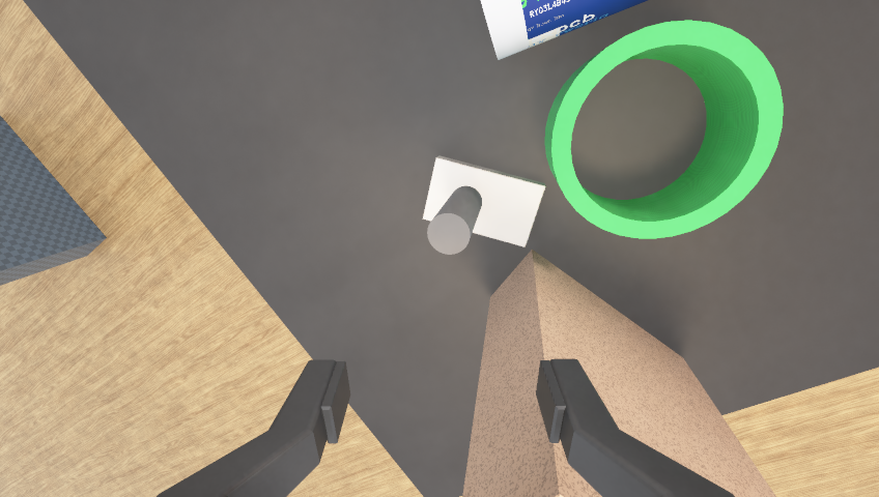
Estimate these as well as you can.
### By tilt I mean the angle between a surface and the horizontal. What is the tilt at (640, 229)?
0 degrees

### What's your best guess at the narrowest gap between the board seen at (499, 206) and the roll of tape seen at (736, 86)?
0.7cm

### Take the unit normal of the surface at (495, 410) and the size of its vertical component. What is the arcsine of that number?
0 degrees

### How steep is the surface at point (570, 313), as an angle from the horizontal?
90 degrees

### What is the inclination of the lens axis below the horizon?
67 degrees

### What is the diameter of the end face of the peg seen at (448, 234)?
2.0cm

